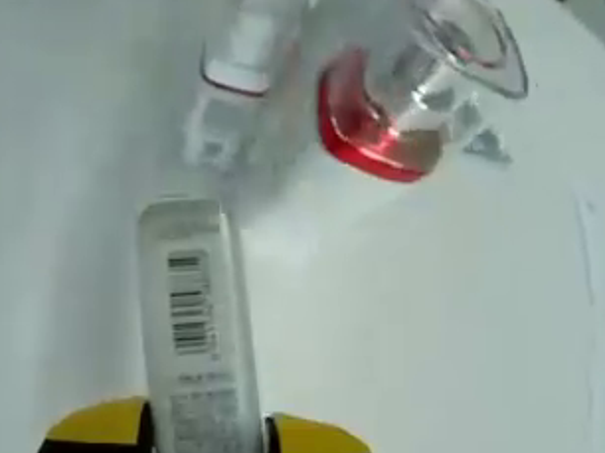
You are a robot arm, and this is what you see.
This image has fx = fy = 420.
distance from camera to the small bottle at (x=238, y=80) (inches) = 6.0
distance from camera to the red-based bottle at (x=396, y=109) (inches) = 4.2
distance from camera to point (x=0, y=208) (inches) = 6.9
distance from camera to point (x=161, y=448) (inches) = 3.5
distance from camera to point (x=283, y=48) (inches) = 5.4
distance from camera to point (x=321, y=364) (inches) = 8.8
